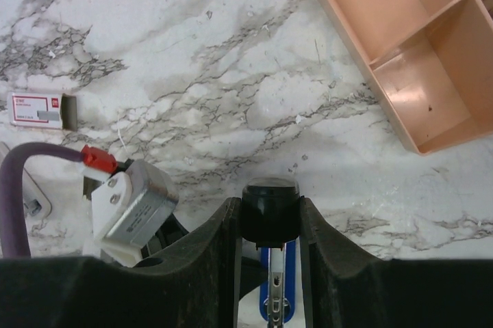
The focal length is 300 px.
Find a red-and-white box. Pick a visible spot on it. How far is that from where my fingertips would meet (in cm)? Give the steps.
Where the fingertips would meet: at (271, 203), depth ≈ 14.9 cm
Red-and-white box: at (44, 111), depth ≈ 31.3 cm
Ahead = object depth − fingertip depth = 31.3 − 14.9 = 16.4 cm
Right of the fingertips ≈ -24.7 cm
Down from the fingertips ≈ -7.7 cm
Distance = √(ahead² + right² + down²) = √(16.4² + (-24.7)² + (-7.7)²) = 30.6 cm
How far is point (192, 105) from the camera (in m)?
0.300
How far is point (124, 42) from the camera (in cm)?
30.3
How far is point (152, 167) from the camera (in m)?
0.187
